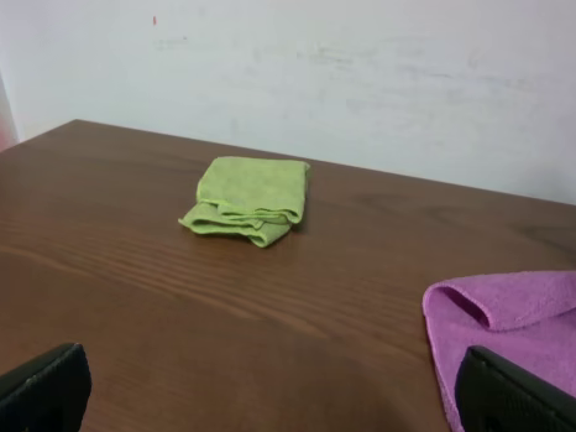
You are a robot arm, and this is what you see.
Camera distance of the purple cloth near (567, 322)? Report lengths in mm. 355 mm
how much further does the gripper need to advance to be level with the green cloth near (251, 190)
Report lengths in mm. 349 mm
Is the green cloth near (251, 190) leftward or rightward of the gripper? Left
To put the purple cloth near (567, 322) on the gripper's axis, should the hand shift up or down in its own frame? Down
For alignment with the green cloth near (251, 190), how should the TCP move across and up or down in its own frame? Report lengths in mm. Left by 21 mm, down by 92 mm
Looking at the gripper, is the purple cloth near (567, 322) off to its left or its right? Right
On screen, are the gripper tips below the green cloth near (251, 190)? Yes
